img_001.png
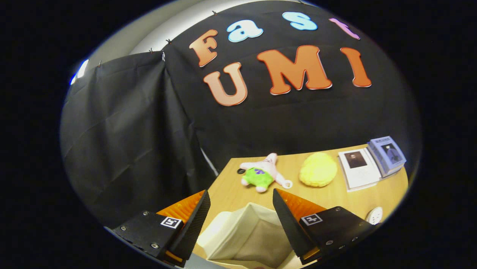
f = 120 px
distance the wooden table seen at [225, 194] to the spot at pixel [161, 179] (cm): 49
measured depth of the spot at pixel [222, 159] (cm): 111
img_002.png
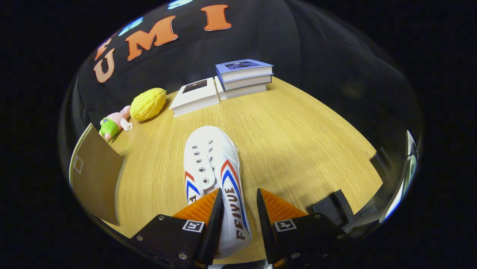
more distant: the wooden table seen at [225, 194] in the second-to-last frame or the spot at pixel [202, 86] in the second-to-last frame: spot at pixel [202, 86] in the second-to-last frame
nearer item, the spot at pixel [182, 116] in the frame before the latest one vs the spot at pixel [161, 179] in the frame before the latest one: spot at pixel [161, 179] in the frame before the latest one
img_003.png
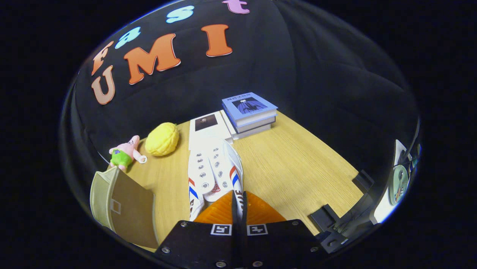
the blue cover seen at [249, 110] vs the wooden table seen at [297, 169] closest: wooden table
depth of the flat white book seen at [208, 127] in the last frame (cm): 52
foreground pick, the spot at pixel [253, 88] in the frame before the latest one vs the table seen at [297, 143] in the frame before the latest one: table seen at [297, 143] in the frame before the latest one
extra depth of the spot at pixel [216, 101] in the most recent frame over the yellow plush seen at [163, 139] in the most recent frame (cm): 34
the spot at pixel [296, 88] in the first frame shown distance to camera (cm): 58
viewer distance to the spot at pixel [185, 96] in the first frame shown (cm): 92
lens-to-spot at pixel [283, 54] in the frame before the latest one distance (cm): 60
